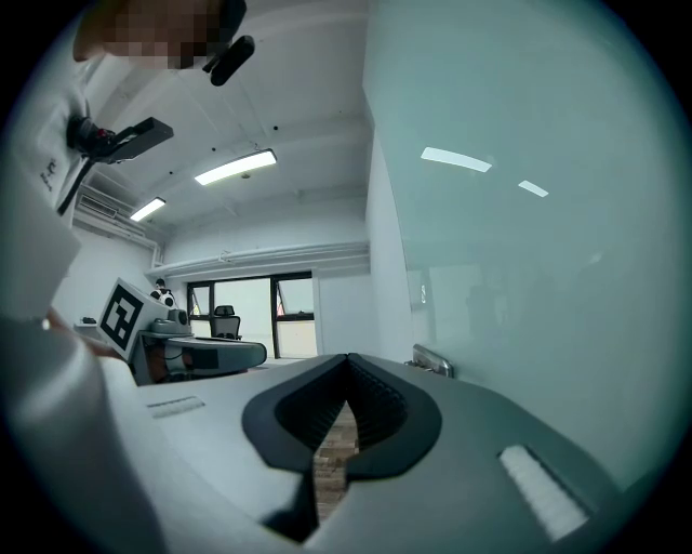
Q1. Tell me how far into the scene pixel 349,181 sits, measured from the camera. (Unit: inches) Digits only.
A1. 105.2

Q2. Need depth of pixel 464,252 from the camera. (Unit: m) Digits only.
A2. 0.229

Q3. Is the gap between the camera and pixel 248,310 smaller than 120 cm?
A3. no

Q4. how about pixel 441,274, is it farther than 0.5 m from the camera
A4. no

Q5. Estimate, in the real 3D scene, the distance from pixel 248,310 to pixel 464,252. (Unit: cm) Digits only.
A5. 349.3

